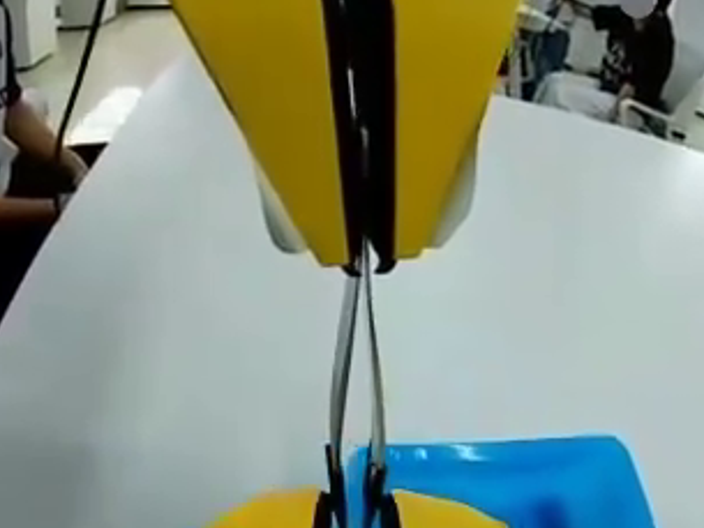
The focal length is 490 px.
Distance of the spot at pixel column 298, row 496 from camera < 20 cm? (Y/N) Y
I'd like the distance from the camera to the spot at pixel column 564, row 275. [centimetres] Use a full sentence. The distance between the camera and the spot at pixel column 564, row 275 comes out to 36.0 cm.
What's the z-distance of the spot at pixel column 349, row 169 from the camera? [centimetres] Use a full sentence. From the viewpoint of this photo, the spot at pixel column 349, row 169 is 6.6 cm away.
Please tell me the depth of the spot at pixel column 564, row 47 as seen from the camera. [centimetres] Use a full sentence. The spot at pixel column 564, row 47 sits 215.2 cm from the camera.
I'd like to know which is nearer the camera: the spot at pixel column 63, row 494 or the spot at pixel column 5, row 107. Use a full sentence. Out of the spot at pixel column 63, row 494 and the spot at pixel column 5, row 107, closest to the camera is the spot at pixel column 63, row 494.
